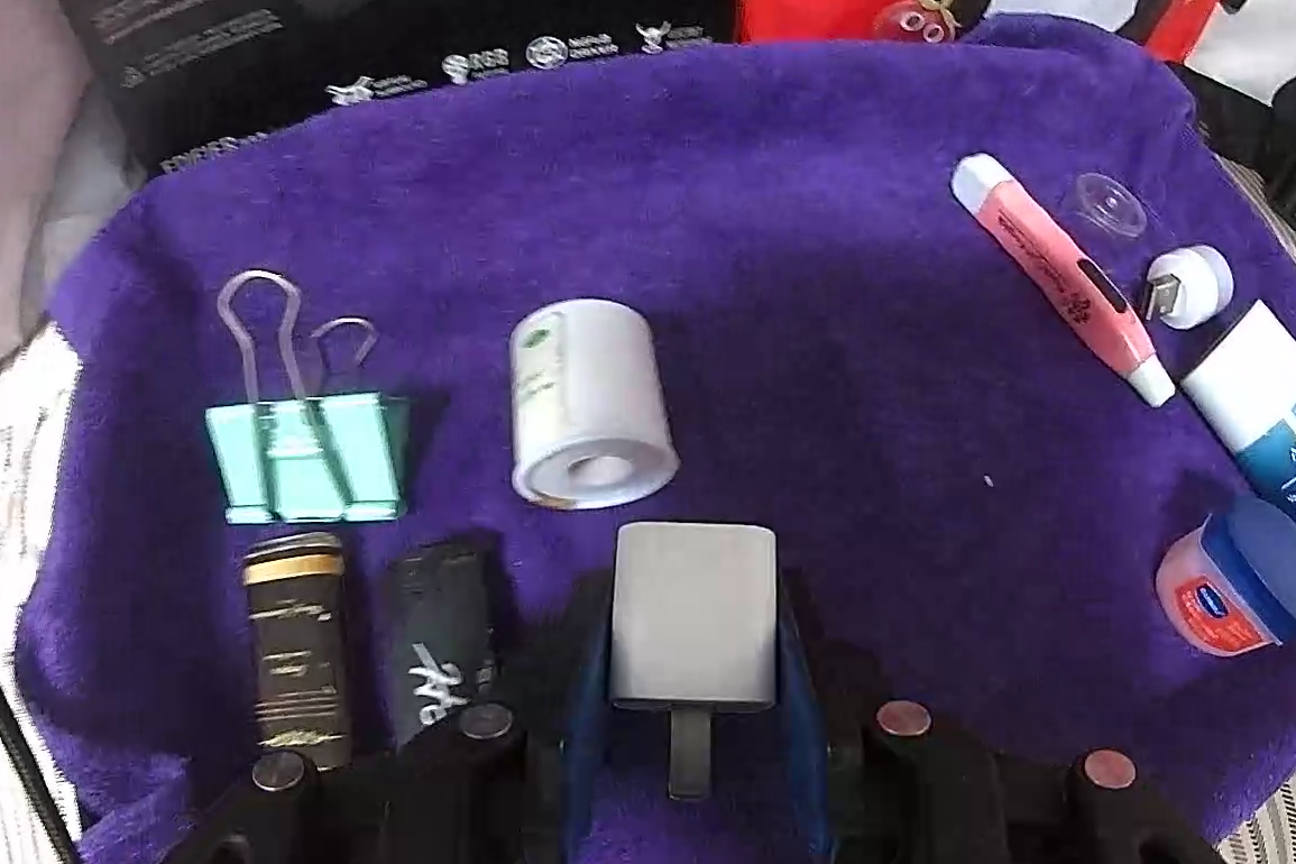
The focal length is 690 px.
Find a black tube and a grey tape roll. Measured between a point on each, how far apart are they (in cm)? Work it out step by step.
Black tube: pixel (442, 645), depth: about 11.3 cm
Grey tape roll: pixel (589, 410), depth: about 11.9 cm
Difference across the image: about 5.0 cm
Depth difference = 11.9 - 11.3 = 0.6 cm
Distance = sqrt(difference across the image^2 + depth difference^2) = sqrt(5.0^2 + 0.6^2) = 5.0 cm
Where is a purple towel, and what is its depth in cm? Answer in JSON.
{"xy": [759, 217], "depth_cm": 17.8}
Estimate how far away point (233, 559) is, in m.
0.125
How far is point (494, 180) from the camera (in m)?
0.163
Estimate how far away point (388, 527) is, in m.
0.133
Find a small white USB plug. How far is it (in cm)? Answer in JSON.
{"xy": [1189, 291], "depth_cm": 15.8}
